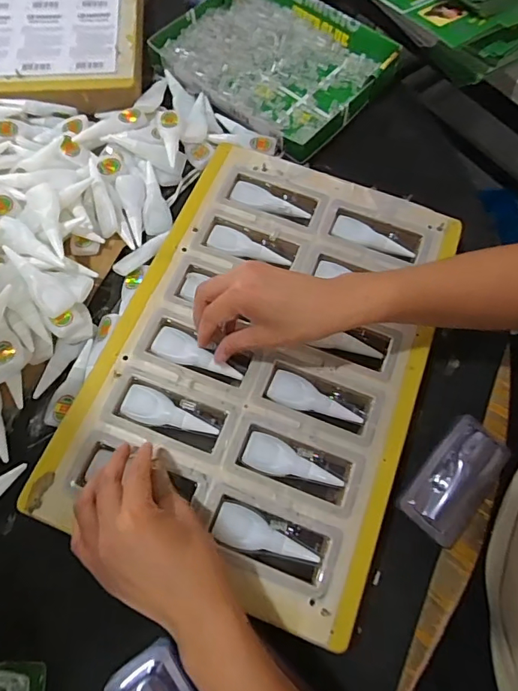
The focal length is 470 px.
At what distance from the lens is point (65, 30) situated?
0.584m

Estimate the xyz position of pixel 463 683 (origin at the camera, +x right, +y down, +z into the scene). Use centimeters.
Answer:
(24.6, 40.6, 57.0)

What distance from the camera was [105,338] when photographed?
45.1cm

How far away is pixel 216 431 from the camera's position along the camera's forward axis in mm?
414

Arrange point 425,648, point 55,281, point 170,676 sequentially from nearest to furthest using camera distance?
point 170,676, point 425,648, point 55,281

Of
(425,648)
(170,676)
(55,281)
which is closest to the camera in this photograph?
(170,676)

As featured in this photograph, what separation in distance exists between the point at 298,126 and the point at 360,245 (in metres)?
0.203

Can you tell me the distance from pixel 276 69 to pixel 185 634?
63.3 cm

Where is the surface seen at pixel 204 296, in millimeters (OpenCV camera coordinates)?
(-45, -41, 397)

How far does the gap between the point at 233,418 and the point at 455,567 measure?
234 millimetres

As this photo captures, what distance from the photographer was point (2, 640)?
0.380m

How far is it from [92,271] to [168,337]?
0.376ft

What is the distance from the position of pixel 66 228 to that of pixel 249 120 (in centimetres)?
25.1

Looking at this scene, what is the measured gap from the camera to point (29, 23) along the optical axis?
0.589 meters

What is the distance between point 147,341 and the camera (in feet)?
1.424

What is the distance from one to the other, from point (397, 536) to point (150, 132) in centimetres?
49.5

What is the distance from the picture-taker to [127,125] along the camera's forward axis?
1.778 ft

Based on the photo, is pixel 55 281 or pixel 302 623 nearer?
pixel 302 623

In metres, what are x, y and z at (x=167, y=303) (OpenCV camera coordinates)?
(-0.086, -0.040, 0.447)

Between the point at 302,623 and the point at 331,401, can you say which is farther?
the point at 331,401

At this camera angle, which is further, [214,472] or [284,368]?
[284,368]

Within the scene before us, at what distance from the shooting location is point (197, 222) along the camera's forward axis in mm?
484

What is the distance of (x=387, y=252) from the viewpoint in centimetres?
48.5
